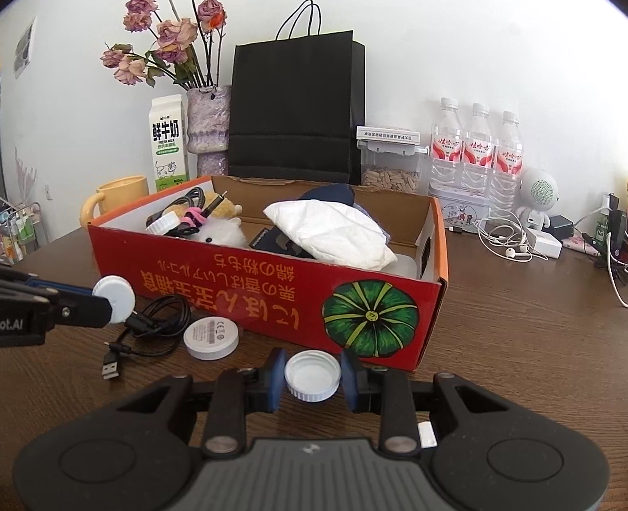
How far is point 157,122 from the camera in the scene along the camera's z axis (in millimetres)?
542

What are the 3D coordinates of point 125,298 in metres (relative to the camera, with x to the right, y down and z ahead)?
(-0.119, 0.025, 0.165)

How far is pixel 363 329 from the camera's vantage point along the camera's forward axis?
0.18m

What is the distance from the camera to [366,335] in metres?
0.19

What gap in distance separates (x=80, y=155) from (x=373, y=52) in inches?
45.90

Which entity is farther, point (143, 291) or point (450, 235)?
point (450, 235)

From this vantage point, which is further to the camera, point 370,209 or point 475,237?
point 475,237

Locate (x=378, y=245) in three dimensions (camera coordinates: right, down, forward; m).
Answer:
(0.049, -0.008, 0.231)

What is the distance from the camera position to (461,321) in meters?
0.24

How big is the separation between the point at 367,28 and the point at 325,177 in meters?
0.34

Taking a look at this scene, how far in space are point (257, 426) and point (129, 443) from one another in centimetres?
11.7

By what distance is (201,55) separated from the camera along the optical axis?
1.870ft

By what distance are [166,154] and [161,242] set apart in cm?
46.3

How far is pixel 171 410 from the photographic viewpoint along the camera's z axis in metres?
0.06

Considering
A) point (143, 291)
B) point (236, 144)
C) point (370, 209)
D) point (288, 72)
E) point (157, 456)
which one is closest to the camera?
point (157, 456)

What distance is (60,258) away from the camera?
1.124 feet

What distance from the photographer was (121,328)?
21.6 centimetres

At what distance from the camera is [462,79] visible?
0.47 metres

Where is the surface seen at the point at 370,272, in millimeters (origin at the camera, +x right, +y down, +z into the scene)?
(31, 9, 167)

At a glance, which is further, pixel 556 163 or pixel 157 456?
pixel 556 163

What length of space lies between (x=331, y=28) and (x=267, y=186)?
410 millimetres

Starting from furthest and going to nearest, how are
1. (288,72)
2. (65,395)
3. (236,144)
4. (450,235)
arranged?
(236,144) → (288,72) → (450,235) → (65,395)

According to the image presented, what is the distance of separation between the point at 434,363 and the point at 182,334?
190 mm
